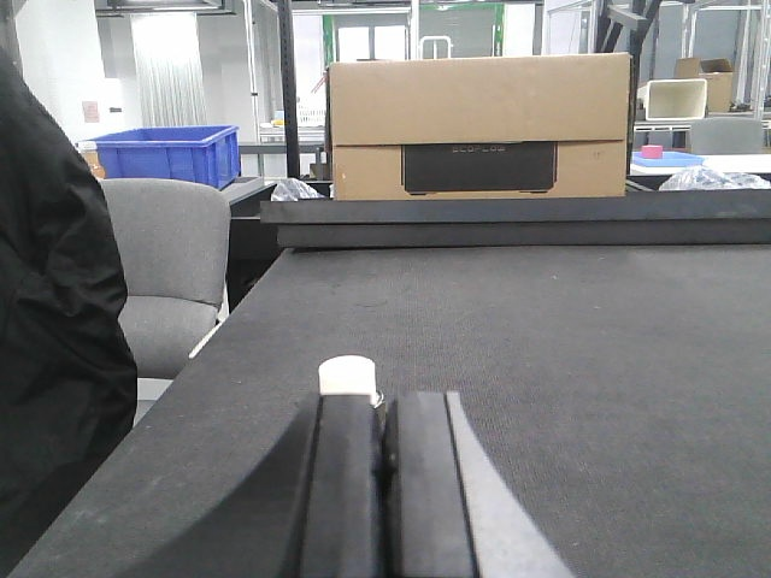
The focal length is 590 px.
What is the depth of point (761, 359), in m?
0.539
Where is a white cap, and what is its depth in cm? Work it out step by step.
Position in the image: (351, 377)
Opposite edges: (319, 371), (377, 383)
Span in pixels = √((377 - 319)² + (383 - 371)²) = 59 px
True span ≈ 3.4 cm
Depth = focal length · true span / span in pixels = 590 · 3.4 / 59 = 34.0 cm
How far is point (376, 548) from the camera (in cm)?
7.2
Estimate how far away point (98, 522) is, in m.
0.365
